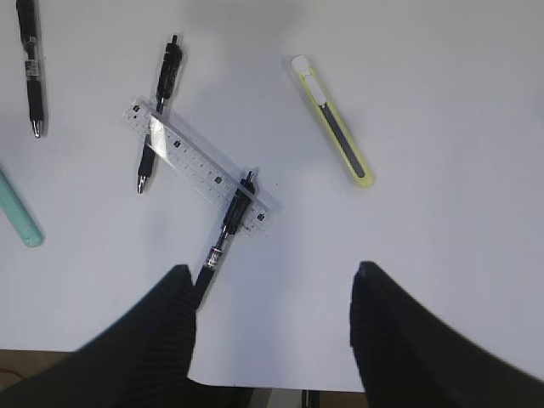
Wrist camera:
In the approach direction, what's the distance between the fingertips and the pen at (27, 12), in centimetres? A rough figure will do.
34 cm
In the approach direction, what's the distance between the fingertips and the slim yellow utility knife, in centimetres? A rough figure will do.
25 cm
In the approach direction, what's the distance between the fingertips and the ruler, in centimetres? A rough figure will do.
26 cm
